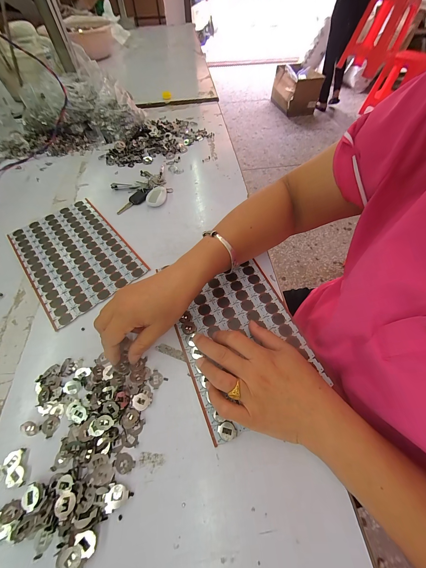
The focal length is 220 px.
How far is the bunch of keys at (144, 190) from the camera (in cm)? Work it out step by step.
Endpoints: (117, 212), (172, 191)
Physical span ≈ 12.5 cm
Span in the image = √((172 - 117)² + (212 - 191)²) = 59 px
Depth = focal length · physical span / span in the image = 220 · 12.5 / 59 = 46.6 cm
